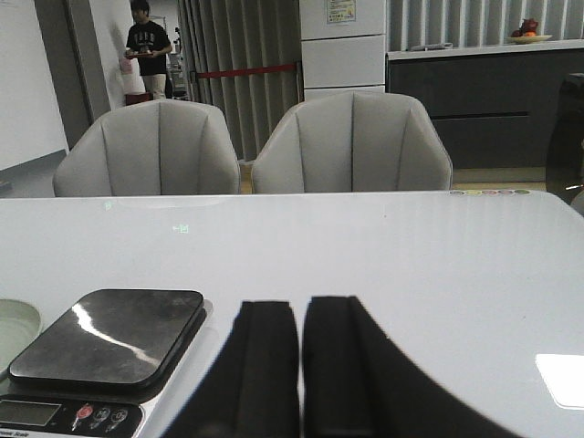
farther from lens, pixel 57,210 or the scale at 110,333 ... Pixel 57,210
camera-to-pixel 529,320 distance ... 17.9 inches
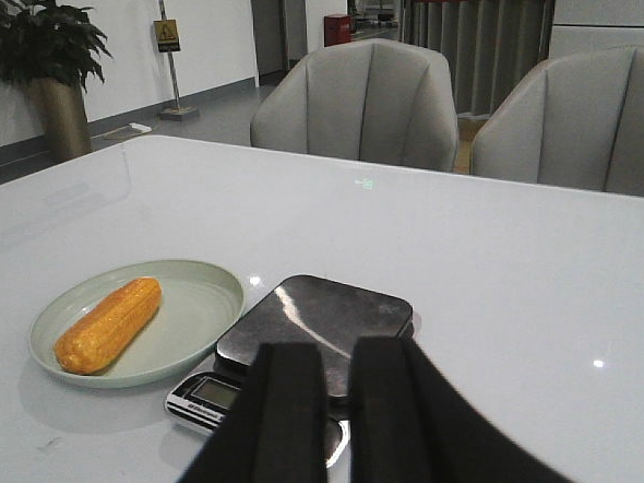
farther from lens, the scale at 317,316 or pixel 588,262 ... Pixel 588,262
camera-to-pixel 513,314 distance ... 21.1 inches
